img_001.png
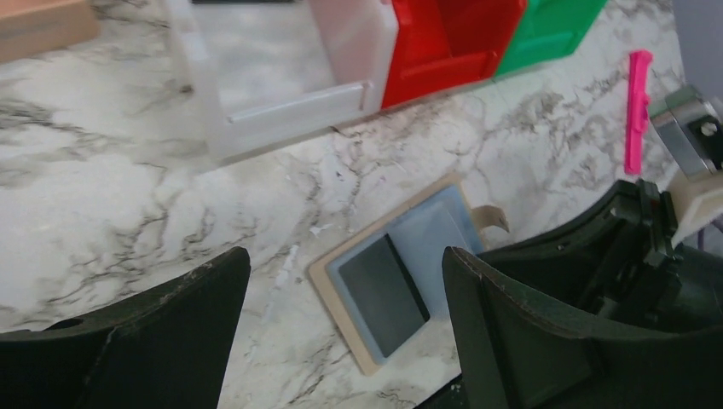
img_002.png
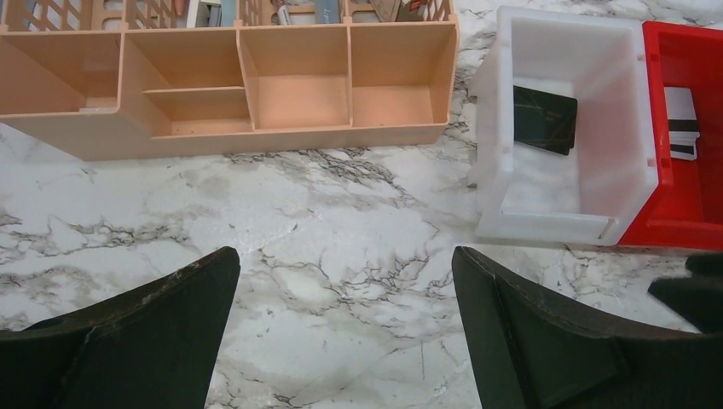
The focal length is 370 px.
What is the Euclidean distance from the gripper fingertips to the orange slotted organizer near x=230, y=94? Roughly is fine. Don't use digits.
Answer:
Twenty centimetres
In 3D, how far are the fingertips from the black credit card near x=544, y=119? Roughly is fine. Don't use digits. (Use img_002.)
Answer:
Twenty-nine centimetres
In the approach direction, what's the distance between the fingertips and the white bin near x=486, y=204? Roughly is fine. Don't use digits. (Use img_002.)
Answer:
Eleven centimetres
